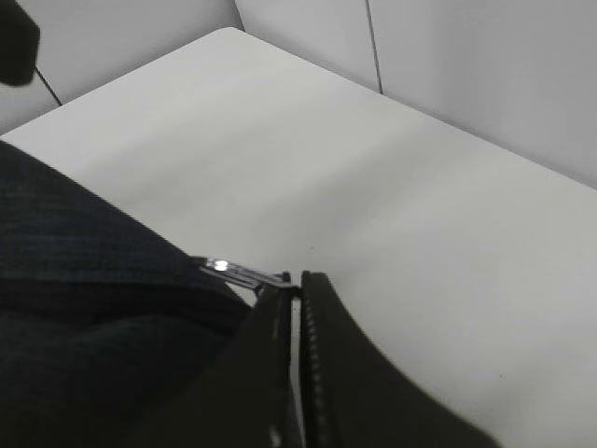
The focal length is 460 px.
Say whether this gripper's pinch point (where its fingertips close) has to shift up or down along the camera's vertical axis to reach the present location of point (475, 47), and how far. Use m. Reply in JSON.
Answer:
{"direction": "up", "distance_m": 0.141}

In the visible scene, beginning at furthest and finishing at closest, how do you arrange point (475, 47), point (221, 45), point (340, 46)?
1. point (221, 45)
2. point (340, 46)
3. point (475, 47)

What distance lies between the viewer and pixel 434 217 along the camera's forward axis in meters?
0.339

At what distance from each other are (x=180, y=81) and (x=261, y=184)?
31.7cm

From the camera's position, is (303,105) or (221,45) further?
(221,45)

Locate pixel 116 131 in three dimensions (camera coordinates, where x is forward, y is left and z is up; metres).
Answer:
(0.598, 0.239, 0.099)

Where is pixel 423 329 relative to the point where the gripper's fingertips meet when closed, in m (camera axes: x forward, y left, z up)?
(0.157, -0.076, -0.048)

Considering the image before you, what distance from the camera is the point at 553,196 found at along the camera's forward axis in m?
0.322

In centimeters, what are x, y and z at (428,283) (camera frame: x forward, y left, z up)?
(30.0, -8.4, -5.0)

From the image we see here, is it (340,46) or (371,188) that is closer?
(371,188)

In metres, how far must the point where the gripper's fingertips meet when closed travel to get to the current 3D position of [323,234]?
0.235

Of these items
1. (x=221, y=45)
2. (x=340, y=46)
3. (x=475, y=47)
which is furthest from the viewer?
(x=221, y=45)

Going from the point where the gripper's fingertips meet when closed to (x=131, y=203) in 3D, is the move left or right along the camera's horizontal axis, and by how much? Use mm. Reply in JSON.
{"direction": "left", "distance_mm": 168}

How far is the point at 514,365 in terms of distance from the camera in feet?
0.816

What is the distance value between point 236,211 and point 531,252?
23.3 cm

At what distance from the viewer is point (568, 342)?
25.0 cm

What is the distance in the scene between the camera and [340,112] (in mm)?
481

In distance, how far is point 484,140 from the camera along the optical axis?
1.257ft

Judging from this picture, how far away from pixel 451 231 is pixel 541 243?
56 millimetres

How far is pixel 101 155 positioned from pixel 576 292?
508 millimetres

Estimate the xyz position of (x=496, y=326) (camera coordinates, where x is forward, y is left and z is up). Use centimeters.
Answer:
(26.7, -11.4, -6.9)

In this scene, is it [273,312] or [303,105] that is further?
[303,105]

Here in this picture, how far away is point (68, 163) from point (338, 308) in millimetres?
558

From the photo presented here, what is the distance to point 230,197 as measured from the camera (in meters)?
0.423

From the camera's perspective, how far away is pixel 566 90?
290 millimetres

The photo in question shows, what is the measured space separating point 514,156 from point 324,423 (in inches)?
13.63

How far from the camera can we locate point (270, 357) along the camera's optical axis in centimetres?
7.9
